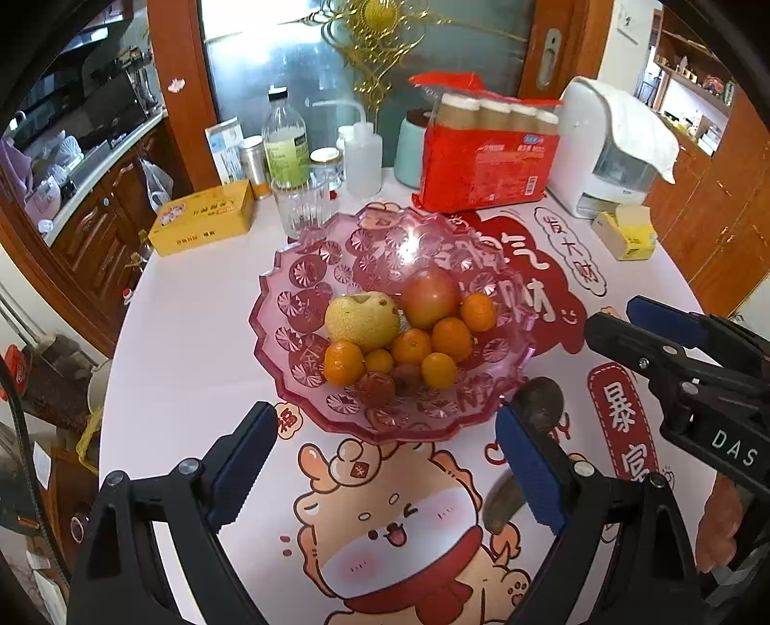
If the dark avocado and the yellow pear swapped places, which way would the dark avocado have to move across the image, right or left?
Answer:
Left
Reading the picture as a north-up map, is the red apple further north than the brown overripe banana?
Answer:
Yes
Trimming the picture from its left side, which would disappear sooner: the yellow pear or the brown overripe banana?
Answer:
The yellow pear
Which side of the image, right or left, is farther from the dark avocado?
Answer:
Left
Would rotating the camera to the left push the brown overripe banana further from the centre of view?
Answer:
Yes
